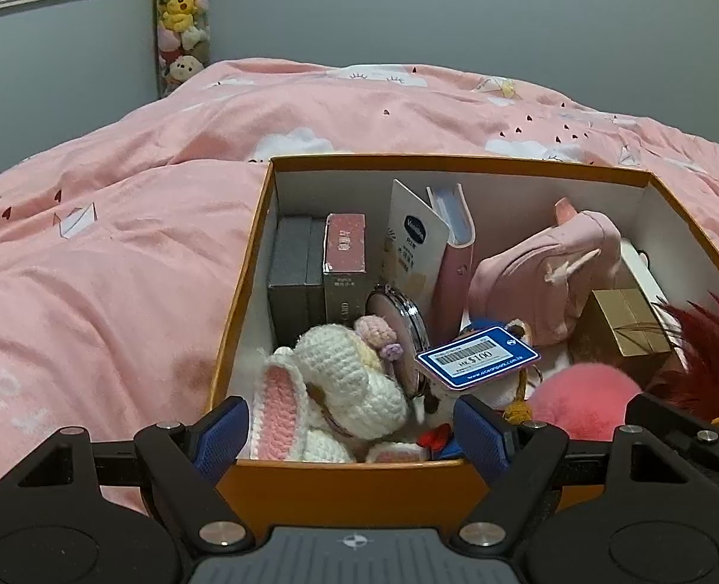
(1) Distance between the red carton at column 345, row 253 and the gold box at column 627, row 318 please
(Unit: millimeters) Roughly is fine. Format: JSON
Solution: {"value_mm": 194}
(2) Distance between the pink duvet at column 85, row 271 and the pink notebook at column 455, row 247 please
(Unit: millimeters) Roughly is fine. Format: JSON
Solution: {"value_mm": 216}
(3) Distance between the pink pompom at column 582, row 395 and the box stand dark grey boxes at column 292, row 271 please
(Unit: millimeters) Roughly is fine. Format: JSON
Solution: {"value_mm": 184}
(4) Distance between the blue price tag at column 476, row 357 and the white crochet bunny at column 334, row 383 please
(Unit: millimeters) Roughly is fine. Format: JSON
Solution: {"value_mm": 78}
